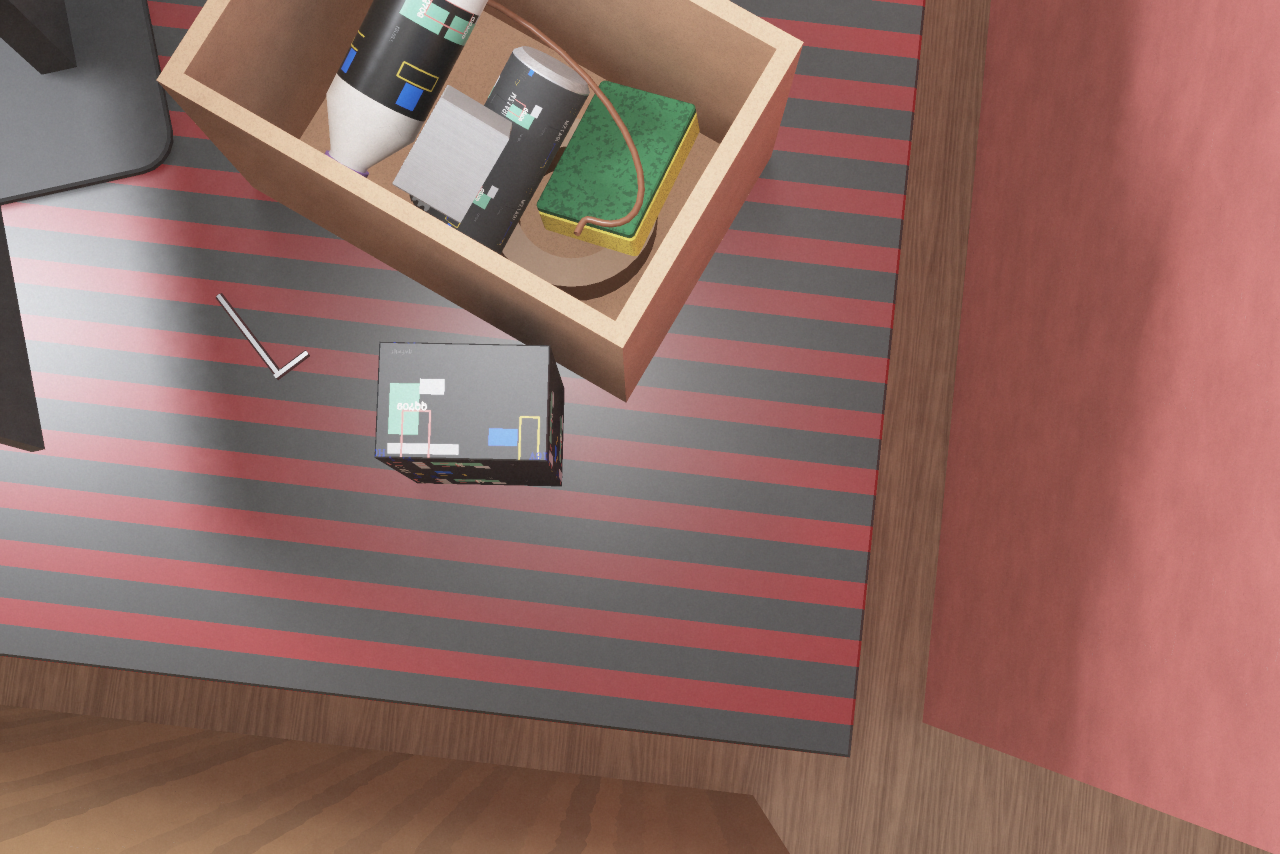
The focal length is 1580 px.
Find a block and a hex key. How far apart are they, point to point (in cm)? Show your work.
Block: pixel (453, 154), depth ≈ 90.4 cm
Hex key: pixel (258, 345), depth ≈ 107.6 cm
Offset across the image ≈ 18.3 cm
Depth offset = 107.6 - 90.4 = 17.2 cm
Straight-line distance = √(offset across the image² + depth offset²) = √(18.3² + 17.2²) = 25.1 cm
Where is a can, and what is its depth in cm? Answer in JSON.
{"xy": [531, 146], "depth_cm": 95.6}
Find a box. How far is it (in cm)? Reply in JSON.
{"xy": [470, 413], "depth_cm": 89.9}
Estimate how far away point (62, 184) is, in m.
1.08
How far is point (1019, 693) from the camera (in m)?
1.45
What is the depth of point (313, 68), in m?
1.05
